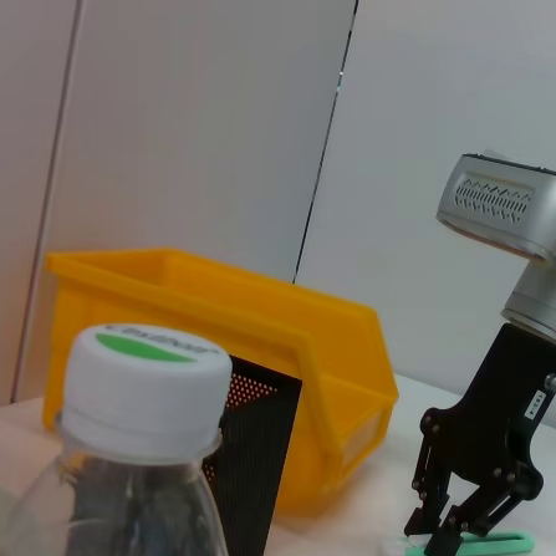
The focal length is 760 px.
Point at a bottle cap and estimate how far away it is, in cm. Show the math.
Location: (148, 373)
Edges: (64, 379), (222, 410)
Apparent size = sqrt((222 - 64)^2 + (410 - 379)^2) = 161 px
True size ≈ 3.0 cm
Depth = focal length * true size / apparent size = 760 * 3.0 / 161 = 14.2 cm
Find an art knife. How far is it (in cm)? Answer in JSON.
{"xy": [489, 544], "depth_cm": 48.9}
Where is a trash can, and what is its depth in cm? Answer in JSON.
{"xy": [212, 322], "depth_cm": 45.6}
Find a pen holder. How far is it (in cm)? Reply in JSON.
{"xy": [255, 460], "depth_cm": 36.0}
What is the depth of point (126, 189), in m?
0.59
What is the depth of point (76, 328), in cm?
48.9
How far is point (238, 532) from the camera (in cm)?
36.5
